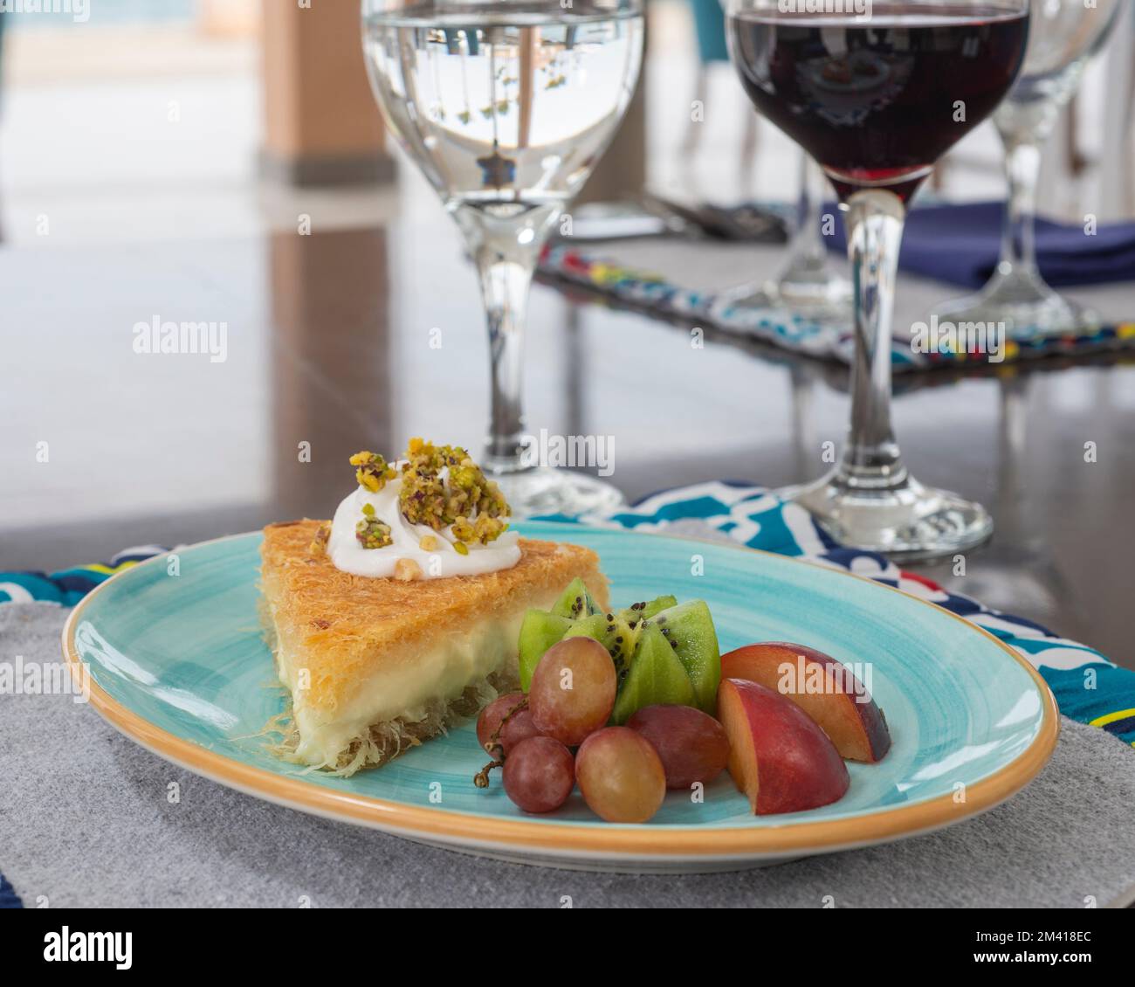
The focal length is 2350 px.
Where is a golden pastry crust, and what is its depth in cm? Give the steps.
Location: (390, 608)
Edge pixels: (271, 621), (605, 581)
Span in the image = √((605 - 271)² + (621 - 581)²) = 336 px
Actual span ≈ 8.8 cm
Distance from the camera = focal length · actual span / span in the image = 2350 · 8.8 / 336 = 61.5 cm
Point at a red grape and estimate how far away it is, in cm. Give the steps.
Location: (572, 689)
Edge pixels: (557, 740), (589, 638)
Span in the image = √((589 - 557)² + (740 - 638)²) = 107 px
Actual span ≈ 2.5 cm
Distance from the camera = focal length · actual span / span in the image = 2350 · 2.5 / 107 = 54.9 cm
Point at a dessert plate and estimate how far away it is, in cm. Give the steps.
Location: (431, 794)
Edge pixels: (91, 685), (1051, 733)
Span in the image = √((1051 - 91)² + (733 - 685)²) = 961 px
Actual span ≈ 24.0 cm
Distance from the camera = focal length · actual span / span in the image = 2350 · 24.0 / 961 = 58.7 cm
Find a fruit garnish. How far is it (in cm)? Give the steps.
Location: (634, 647)
Edge pixels: (525, 623), (719, 668)
Span in the image = √((719 - 525)² + (668 - 623)²) = 199 px
Actual span ≈ 4.9 cm
Distance from the camera = focal length · actual span / span in the image = 2350 · 4.9 / 199 = 57.9 cm
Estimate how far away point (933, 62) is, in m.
0.759
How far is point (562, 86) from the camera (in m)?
0.801
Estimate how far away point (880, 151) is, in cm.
78.8
